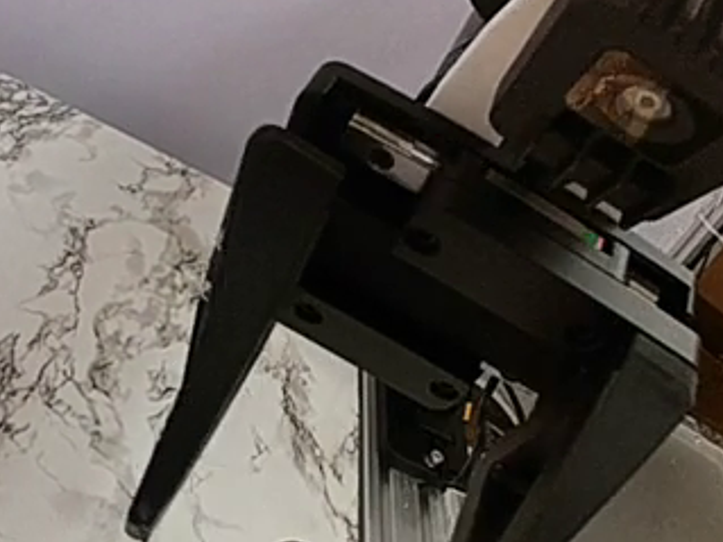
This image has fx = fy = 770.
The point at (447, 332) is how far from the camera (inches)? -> 7.3 inches
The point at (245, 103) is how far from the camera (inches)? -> 26.1 inches
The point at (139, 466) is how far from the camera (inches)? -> 13.8 inches
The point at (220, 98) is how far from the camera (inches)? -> 26.0 inches
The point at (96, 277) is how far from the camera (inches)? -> 17.7 inches
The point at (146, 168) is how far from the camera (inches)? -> 23.4 inches
